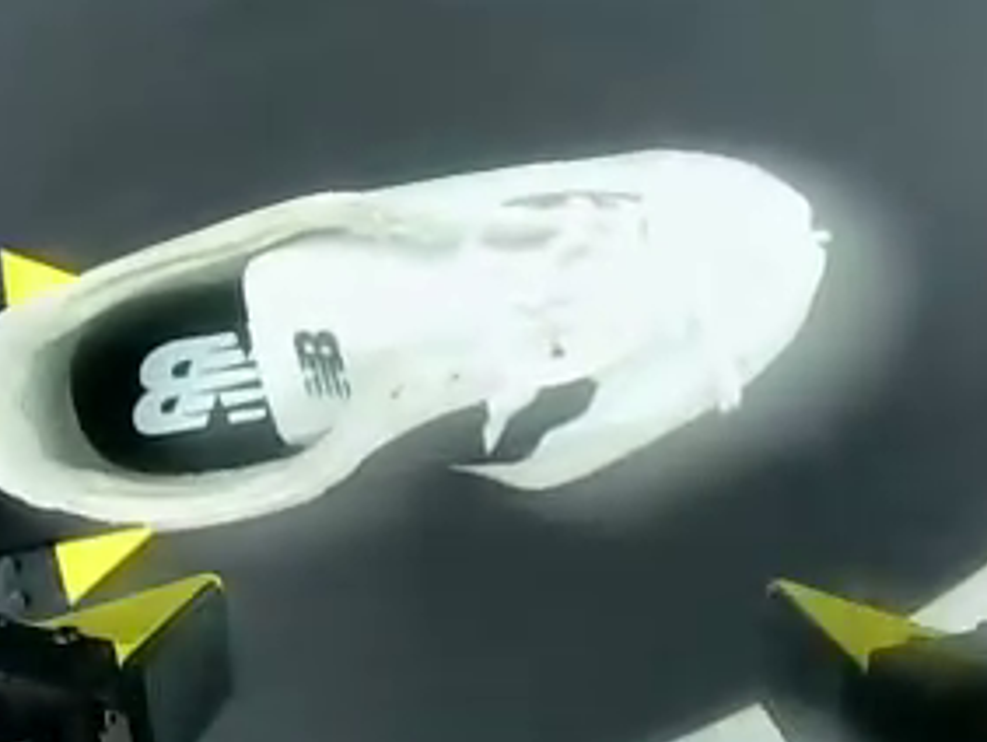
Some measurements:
Query: Measuring each object's horizontal distance from the right edge of the image, which is farther, the shoe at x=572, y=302 or the white tongue?
Result: the white tongue
Query: Sweeping the gripper from the image's left edge toward its right edge, which object does it meet first, the shoe or the dark insole?
Result: the dark insole
Query: If the camera were centred on the dark insole and should pan to centre the white tongue, which pan direction would be an error, left or right?
Result: left
